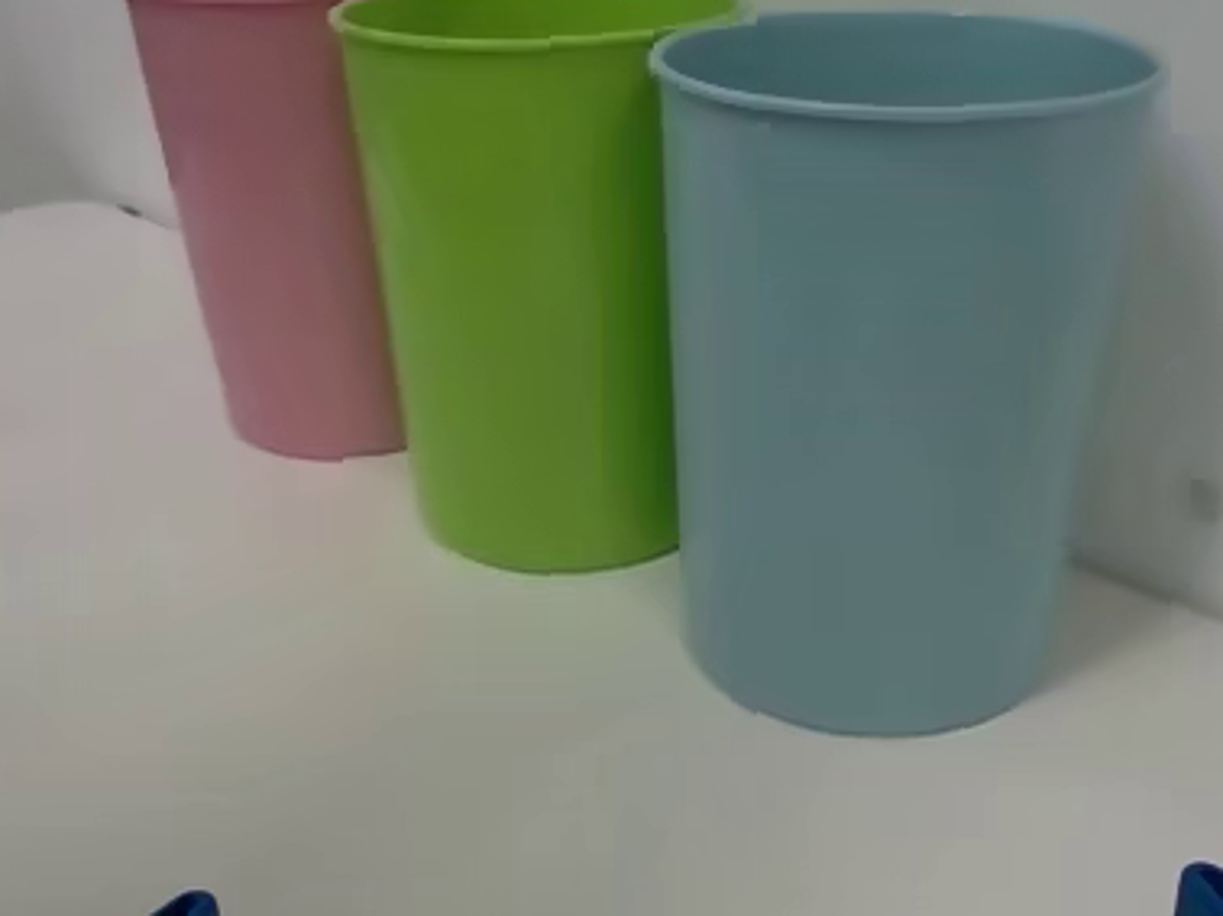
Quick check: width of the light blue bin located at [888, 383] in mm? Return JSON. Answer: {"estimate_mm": 141}
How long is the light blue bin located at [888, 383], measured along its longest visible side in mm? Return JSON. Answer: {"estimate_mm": 268}
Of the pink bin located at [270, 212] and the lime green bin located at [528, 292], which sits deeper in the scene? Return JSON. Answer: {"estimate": "pink bin"}
